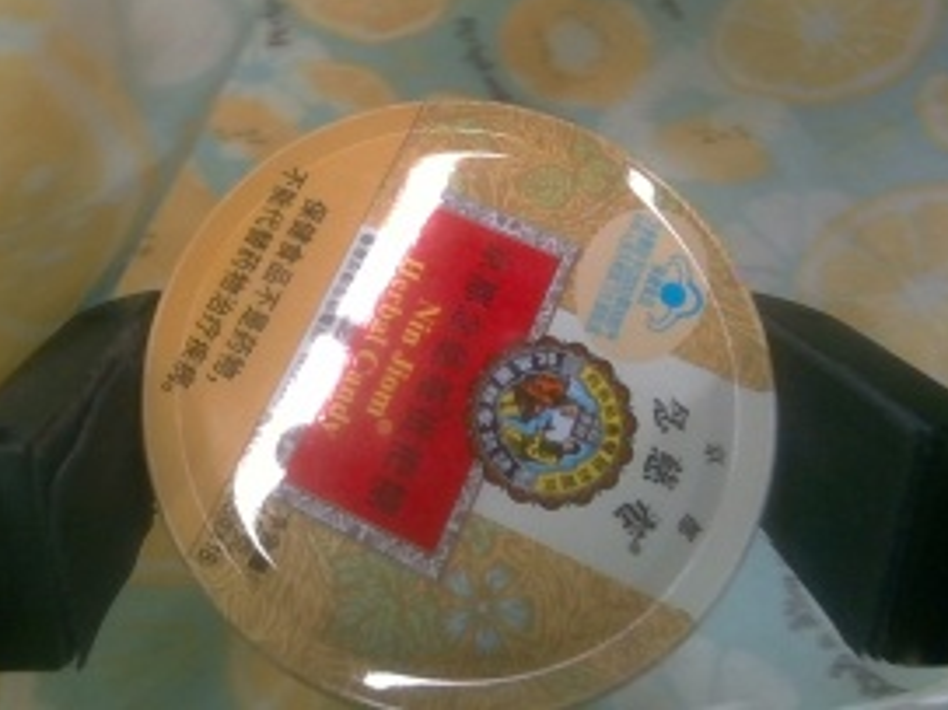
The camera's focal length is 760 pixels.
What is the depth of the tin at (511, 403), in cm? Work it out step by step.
Physical size ≈ 6.1 cm
Edges: (145, 403), (767, 403)
Size in the image = 767 - 145 = 622 px
Depth = focal length × physical size / size in the image = 760 × 6.1 / 622 = 7.5 cm
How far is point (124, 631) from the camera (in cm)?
14.3
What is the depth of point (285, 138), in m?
0.20
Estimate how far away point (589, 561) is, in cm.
6.9
